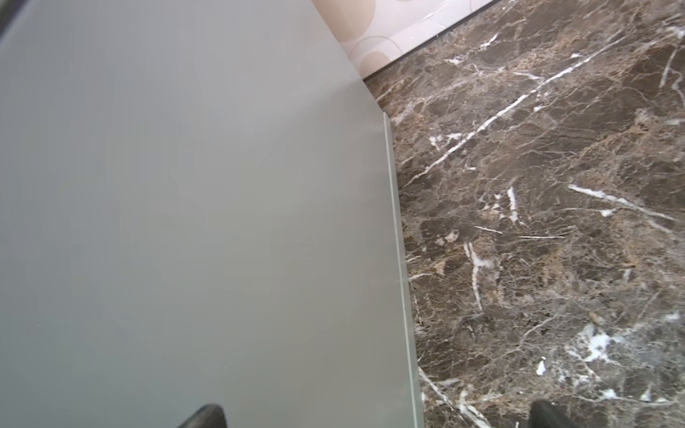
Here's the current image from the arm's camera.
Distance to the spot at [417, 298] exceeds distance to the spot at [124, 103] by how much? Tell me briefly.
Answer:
About 19.8 centimeters further away.
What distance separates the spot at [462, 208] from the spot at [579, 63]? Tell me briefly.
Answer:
Around 20.2 centimeters, point to point.
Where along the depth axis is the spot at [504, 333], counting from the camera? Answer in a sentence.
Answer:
I'd estimate 27.9 centimeters.
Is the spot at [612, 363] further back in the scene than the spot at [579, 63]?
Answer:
Nope
